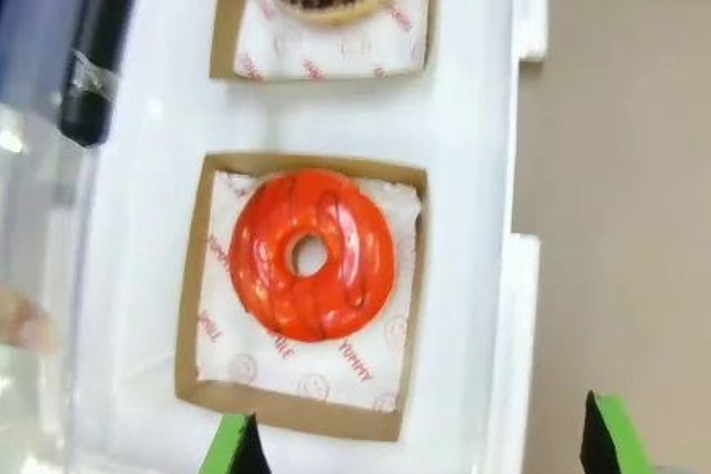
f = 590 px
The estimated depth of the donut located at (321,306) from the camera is thirty centimetres.
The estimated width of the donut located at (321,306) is nine centimetres.
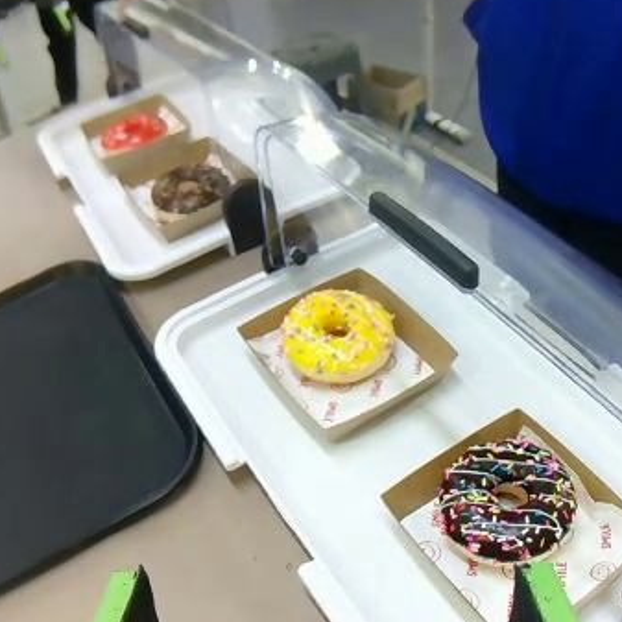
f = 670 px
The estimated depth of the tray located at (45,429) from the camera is fifty-four centimetres.
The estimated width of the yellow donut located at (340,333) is nine centimetres.
